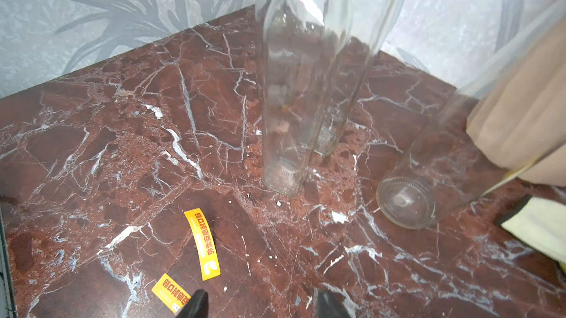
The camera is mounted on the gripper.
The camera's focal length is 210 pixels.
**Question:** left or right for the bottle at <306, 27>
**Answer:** Right.

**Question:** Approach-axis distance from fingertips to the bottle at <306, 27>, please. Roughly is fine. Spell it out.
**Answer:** Nine centimetres.

